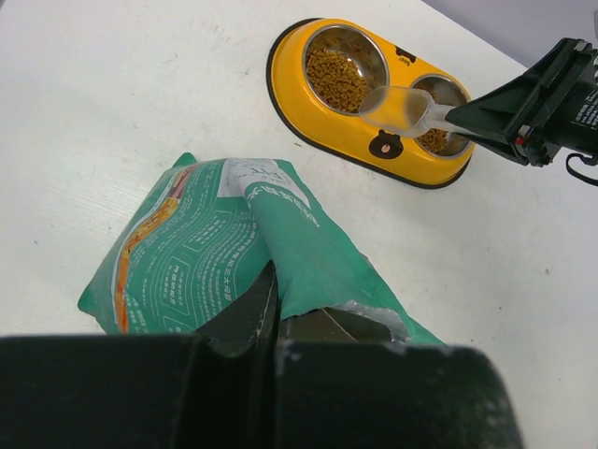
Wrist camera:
the spot at pixel (x=252, y=404) distance from lens - 59 millimeters
farthest of the spot at pixel (x=71, y=105) and the spot at pixel (x=354, y=15) - The spot at pixel (x=354, y=15)
line length the spot at pixel (x=354, y=15) to the spot at pixel (x=249, y=120) - 265 millimeters
